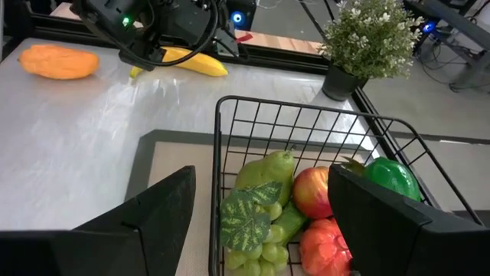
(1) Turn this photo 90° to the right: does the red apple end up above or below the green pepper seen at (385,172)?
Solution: above
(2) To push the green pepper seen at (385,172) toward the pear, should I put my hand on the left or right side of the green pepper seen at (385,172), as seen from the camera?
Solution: right
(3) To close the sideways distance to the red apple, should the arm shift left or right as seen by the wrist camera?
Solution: right
